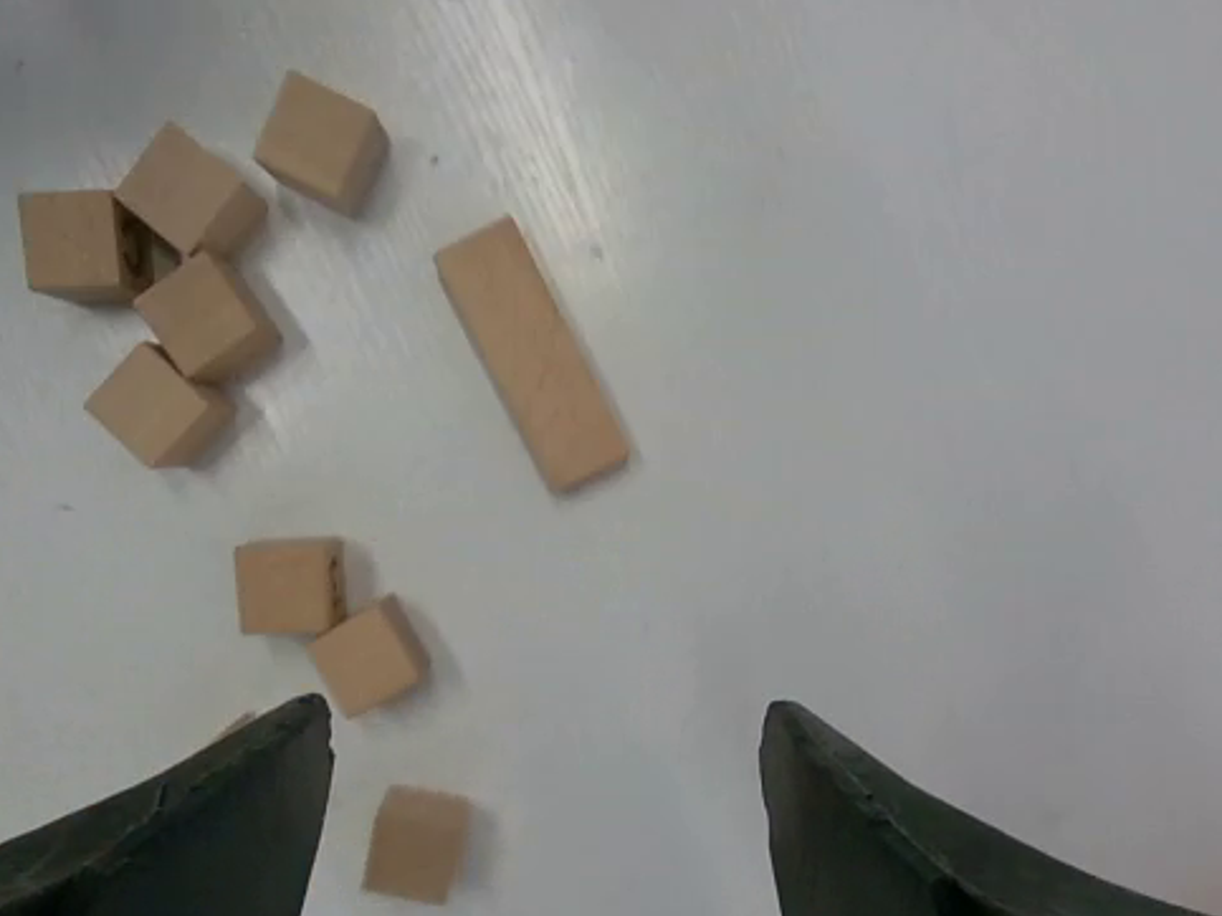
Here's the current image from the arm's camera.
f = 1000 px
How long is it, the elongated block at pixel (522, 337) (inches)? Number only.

3.5

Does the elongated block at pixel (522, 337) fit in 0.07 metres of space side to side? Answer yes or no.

Yes

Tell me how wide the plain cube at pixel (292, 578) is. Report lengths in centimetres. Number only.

3.4

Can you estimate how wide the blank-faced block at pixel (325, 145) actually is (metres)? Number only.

0.036

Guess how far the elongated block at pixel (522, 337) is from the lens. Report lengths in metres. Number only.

0.330

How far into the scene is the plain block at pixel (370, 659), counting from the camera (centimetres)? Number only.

33.4

